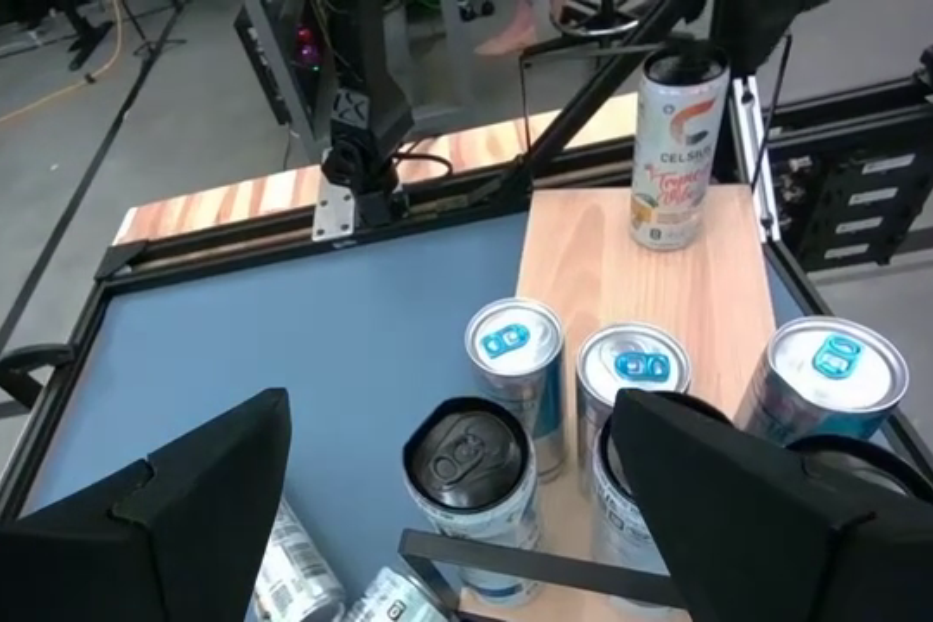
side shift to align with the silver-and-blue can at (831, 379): right 0.179 meters
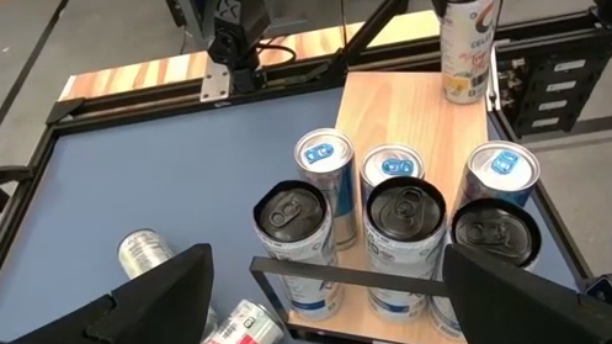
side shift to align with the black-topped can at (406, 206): right 0.070 meters
